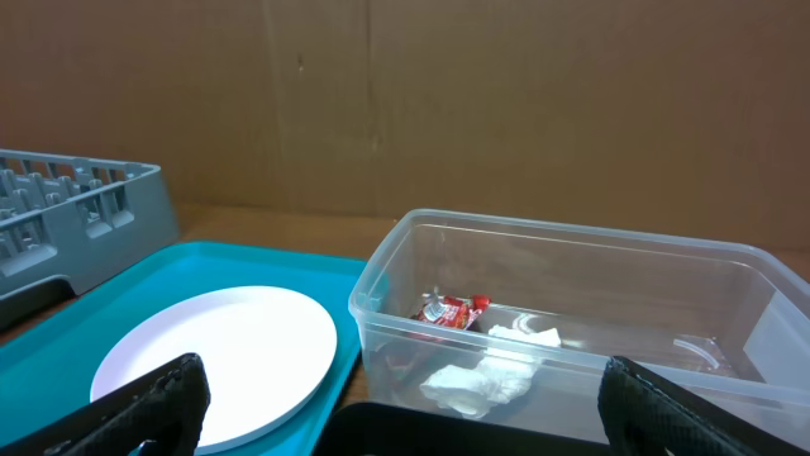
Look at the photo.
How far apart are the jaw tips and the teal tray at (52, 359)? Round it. Roughly 41 cm.
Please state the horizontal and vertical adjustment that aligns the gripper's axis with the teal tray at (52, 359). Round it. 31 cm left, 18 cm down.
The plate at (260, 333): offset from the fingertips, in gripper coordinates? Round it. 13 cm left, 18 cm down, 23 cm forward.
